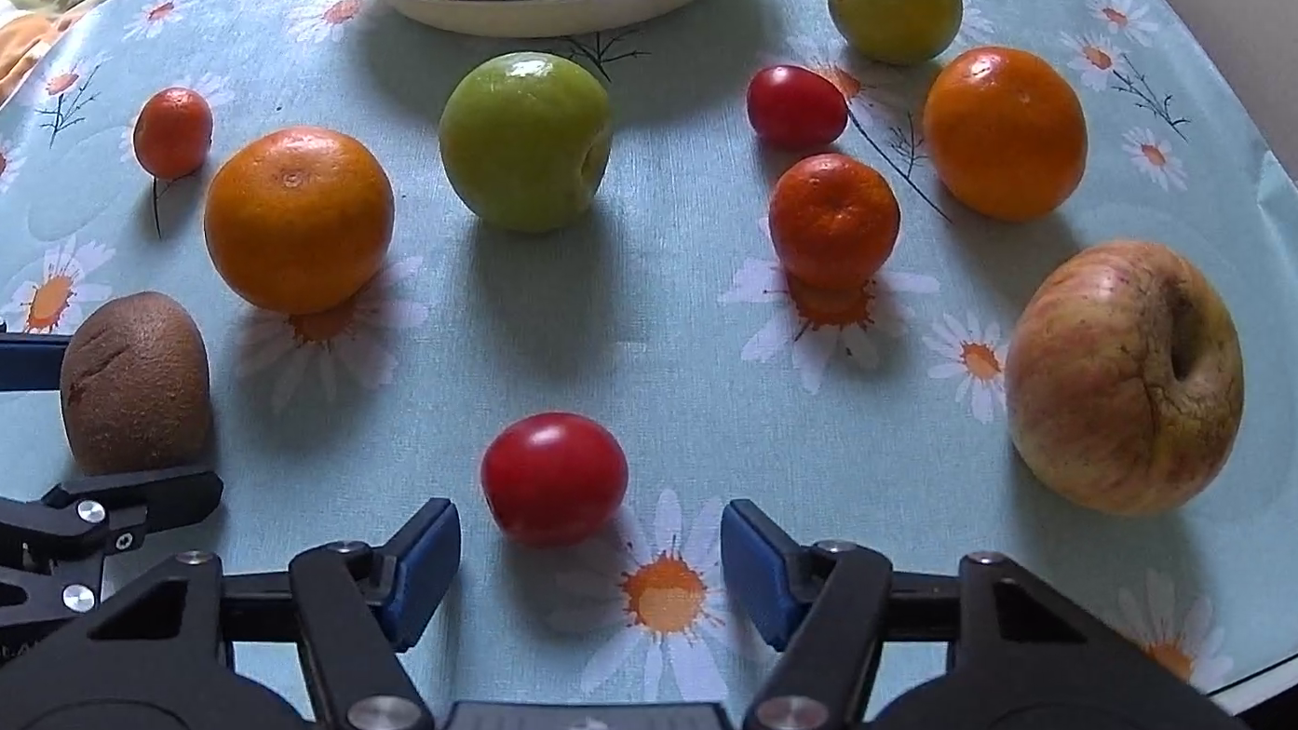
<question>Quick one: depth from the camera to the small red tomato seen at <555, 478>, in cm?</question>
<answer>15.0 centimeters</answer>
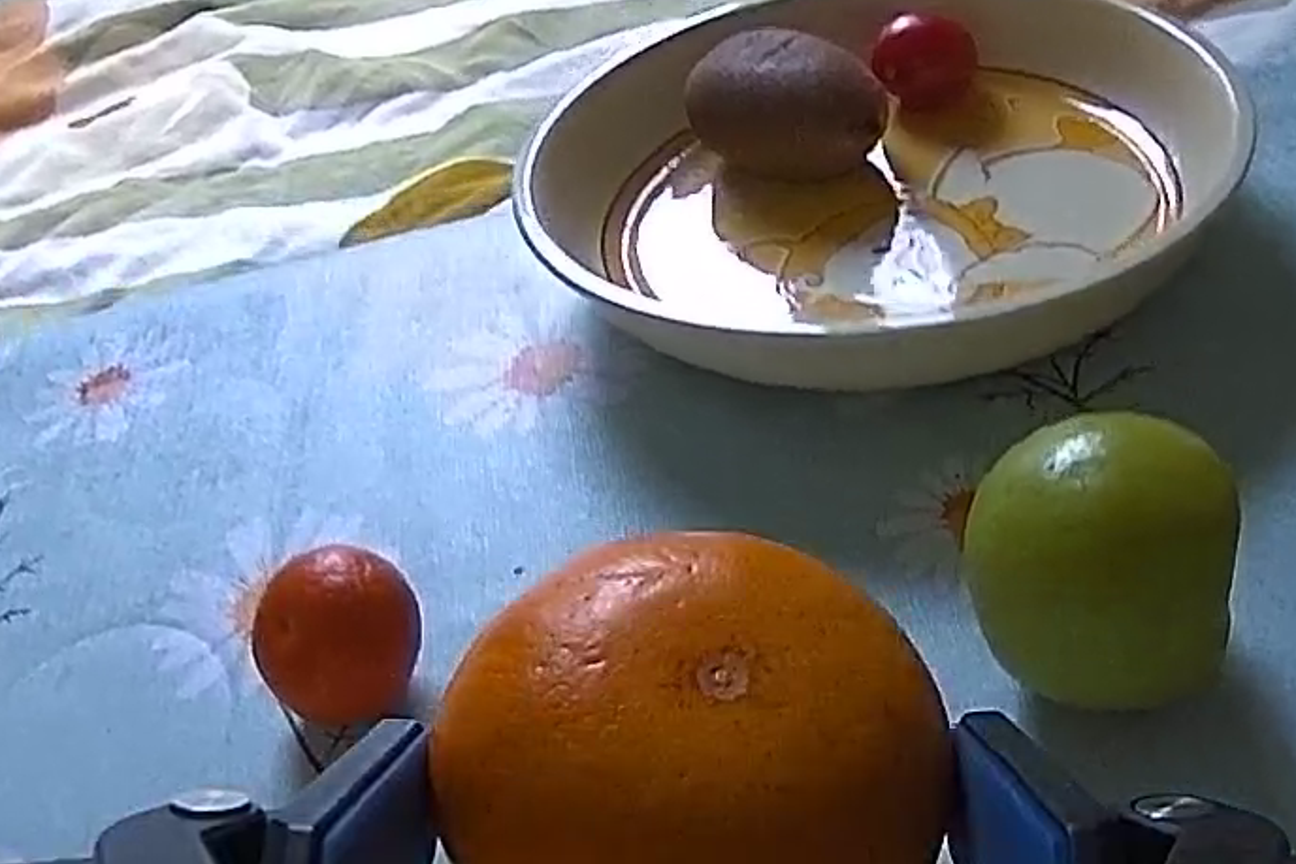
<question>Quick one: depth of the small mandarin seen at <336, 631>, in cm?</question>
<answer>27.3 centimeters</answer>
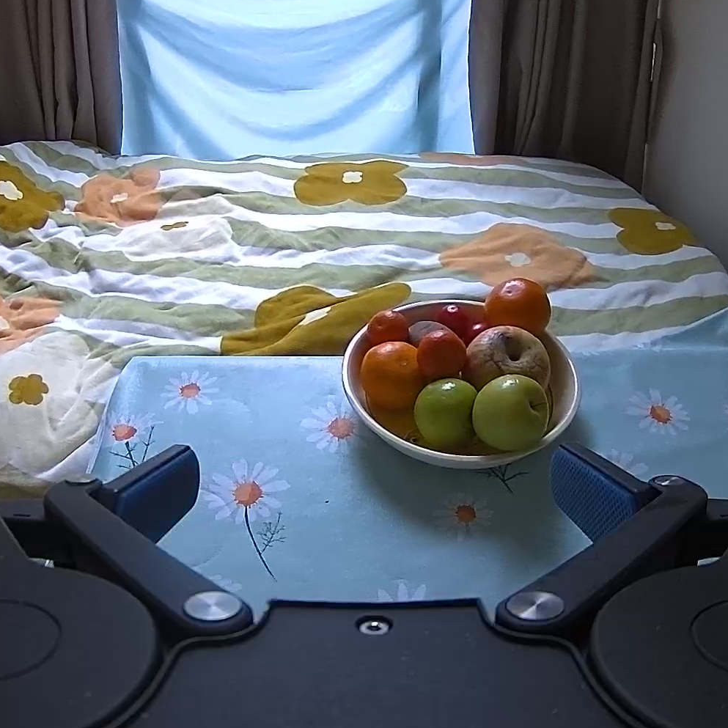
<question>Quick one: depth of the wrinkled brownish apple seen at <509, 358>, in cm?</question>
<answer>42.3 centimeters</answer>
